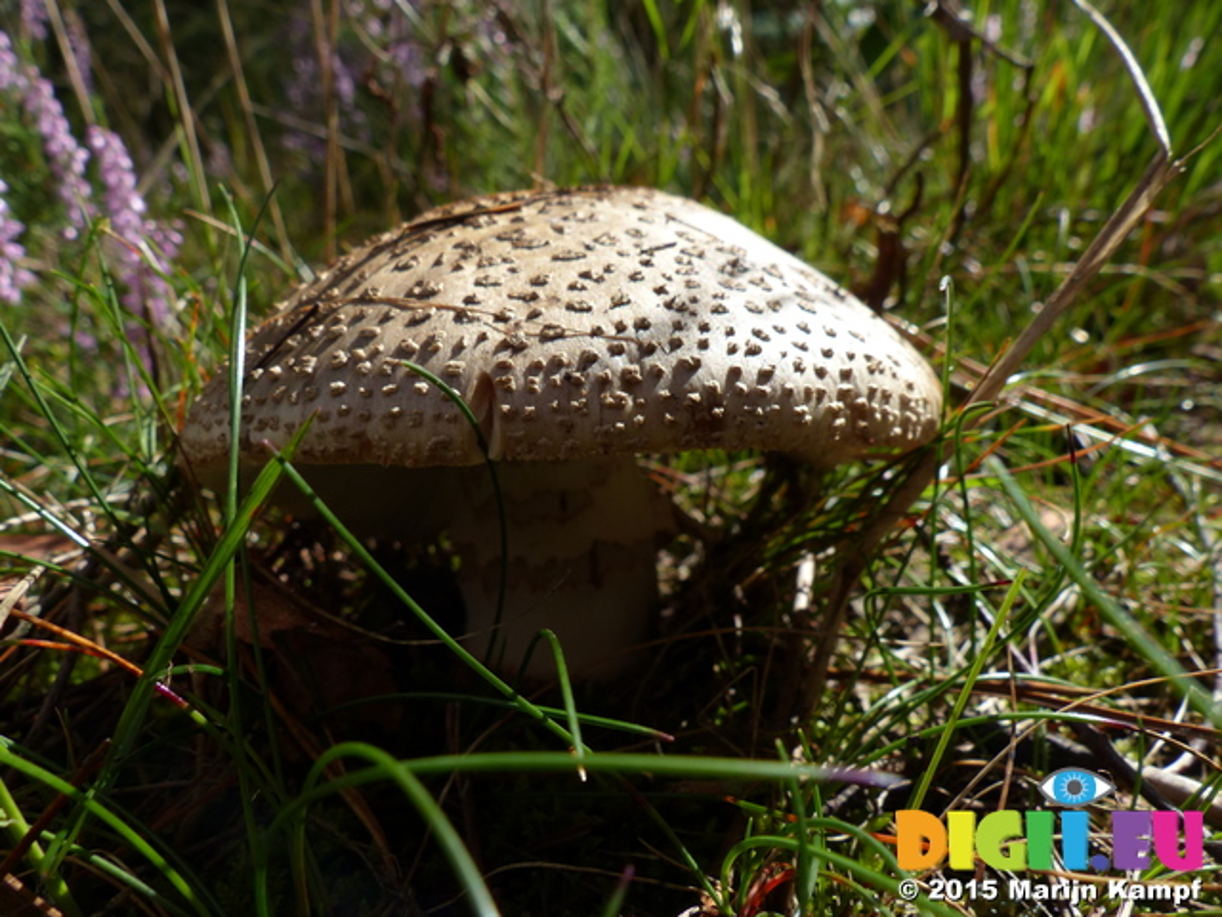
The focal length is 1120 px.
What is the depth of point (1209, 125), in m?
0.30
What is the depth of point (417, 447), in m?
0.15
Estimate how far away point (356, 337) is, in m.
0.16
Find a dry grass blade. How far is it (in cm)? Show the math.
Position in the image: (999, 373)
Opposite edges: (804, 700), (1165, 127)
Apparent size = √((1165 - 804)² + (700 - 127)²) = 677 px
Physical size ≈ 10.2 cm
Depth = focal length × physical size / apparent size = 1120 × 10.2 / 677 = 16.9 cm
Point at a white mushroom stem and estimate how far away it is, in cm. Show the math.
Position in the image: (560, 562)
Opposite edges: (545, 677), (577, 461)
Apparent size = √((577 - 545)² + (677 - 461)²) = 218 px
Physical size ≈ 3.8 cm
Depth = focal length × physical size / apparent size = 1120 × 3.8 / 218 = 19.5 cm
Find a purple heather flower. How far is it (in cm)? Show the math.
Position in the image: (134, 230)
Opposite edges: (104, 128), (163, 325)
Apparent size = √((163 - 104)² + (325 - 128)²) = 206 px
Physical size ≈ 4.3 cm
Depth = focal length × physical size / apparent size = 1120 × 4.3 / 206 = 23.4 cm
